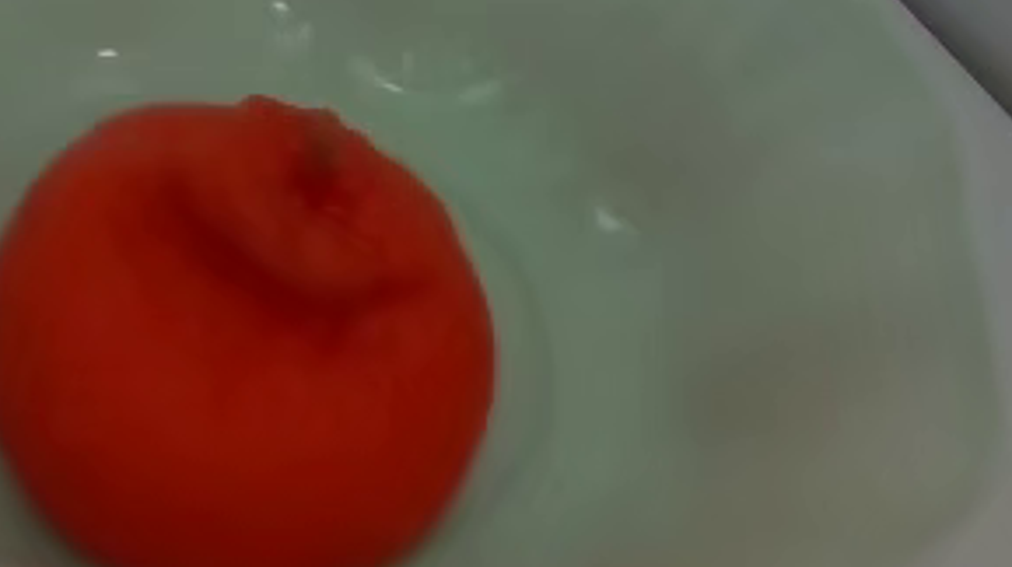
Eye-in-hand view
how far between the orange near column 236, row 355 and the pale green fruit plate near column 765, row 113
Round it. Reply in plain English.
About 5 inches, straight-line.

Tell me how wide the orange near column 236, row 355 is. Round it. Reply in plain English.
Looks like 3 inches.

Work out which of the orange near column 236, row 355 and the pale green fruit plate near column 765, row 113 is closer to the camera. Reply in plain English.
That's the orange.

